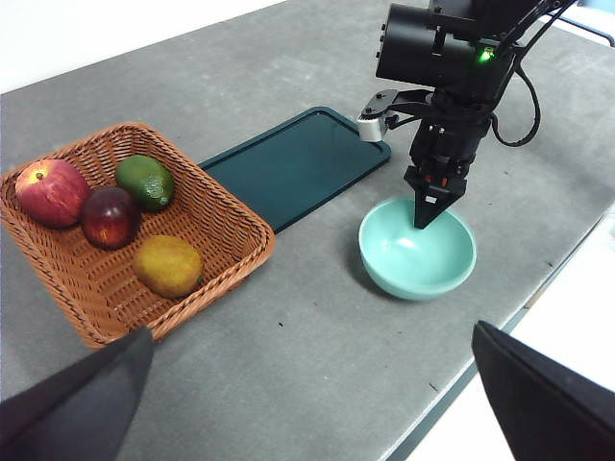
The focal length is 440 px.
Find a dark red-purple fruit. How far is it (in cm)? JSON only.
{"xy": [109, 216], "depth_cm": 45.8}
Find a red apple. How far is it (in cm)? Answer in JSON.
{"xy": [50, 190], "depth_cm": 46.3}
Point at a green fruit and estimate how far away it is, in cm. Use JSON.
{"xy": [147, 181], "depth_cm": 49.7}
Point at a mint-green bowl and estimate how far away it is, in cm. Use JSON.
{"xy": [418, 260], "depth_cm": 49.9}
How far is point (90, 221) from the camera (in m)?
0.46
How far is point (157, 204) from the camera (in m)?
0.50
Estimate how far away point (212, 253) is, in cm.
49.5
